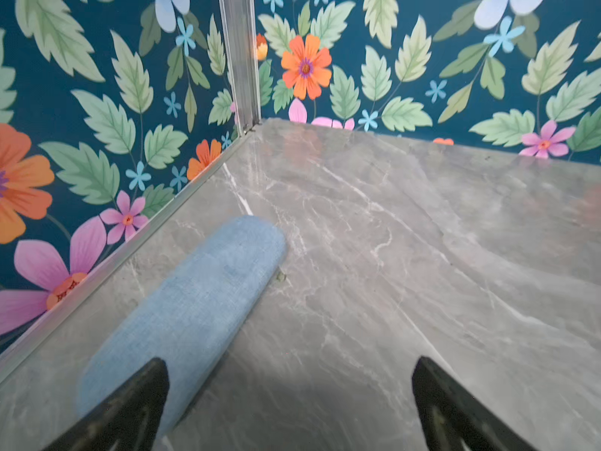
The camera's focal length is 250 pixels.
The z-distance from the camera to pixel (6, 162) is 18.8 cm.
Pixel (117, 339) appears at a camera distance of 14.8 cm.
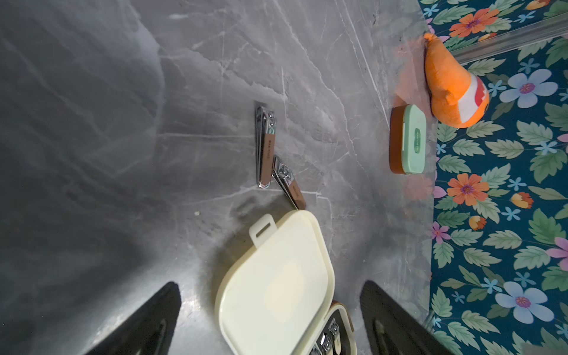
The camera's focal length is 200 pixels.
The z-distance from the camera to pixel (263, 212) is 15.8 cm.
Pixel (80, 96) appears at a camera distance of 8.9 cm.
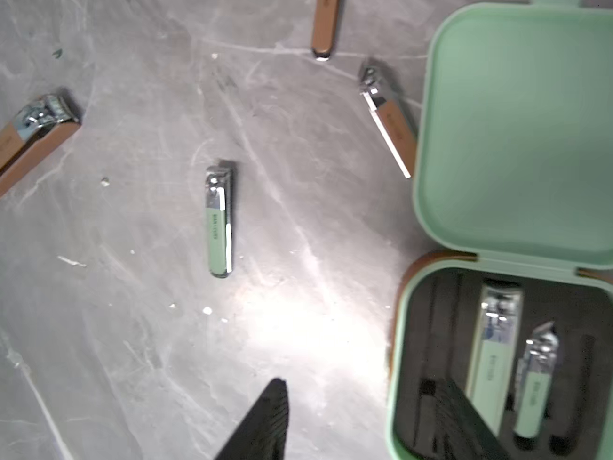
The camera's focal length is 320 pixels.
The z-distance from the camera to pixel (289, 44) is 16.4 cm.
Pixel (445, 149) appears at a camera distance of 15.1 cm.
